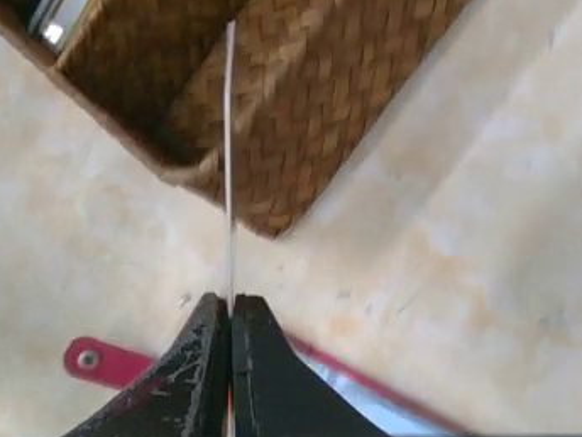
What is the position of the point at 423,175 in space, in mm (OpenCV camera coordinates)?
(58, -19, 324)

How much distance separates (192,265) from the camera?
0.37 m

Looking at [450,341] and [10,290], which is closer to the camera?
[450,341]

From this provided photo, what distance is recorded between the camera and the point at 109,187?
0.41m

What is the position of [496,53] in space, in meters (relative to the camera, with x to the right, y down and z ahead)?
(0.090, -0.072, 0.323)

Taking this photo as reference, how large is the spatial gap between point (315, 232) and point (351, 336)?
51 mm

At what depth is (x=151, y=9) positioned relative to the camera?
13.84 inches

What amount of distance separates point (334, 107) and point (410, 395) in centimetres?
12.3

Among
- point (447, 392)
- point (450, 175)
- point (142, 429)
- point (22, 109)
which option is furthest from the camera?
point (22, 109)

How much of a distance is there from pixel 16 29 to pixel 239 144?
0.17m

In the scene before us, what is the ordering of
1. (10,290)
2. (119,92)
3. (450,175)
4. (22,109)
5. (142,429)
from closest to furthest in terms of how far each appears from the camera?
(142,429), (450,175), (119,92), (10,290), (22,109)

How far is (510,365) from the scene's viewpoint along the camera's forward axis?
0.29 metres

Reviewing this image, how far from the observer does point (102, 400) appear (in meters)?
0.37

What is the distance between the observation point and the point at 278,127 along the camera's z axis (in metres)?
0.29

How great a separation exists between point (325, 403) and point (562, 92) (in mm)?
253

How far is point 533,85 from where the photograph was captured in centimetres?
31.1

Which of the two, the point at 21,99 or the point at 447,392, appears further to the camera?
the point at 21,99

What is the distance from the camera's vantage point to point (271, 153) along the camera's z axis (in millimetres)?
297

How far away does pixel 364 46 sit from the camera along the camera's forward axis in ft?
0.98

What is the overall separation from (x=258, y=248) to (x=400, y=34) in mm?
119

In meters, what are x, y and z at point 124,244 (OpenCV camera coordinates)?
(-0.090, 0.014, 0.391)

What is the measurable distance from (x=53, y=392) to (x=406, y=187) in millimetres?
218

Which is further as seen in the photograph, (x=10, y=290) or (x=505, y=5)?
(x=10, y=290)
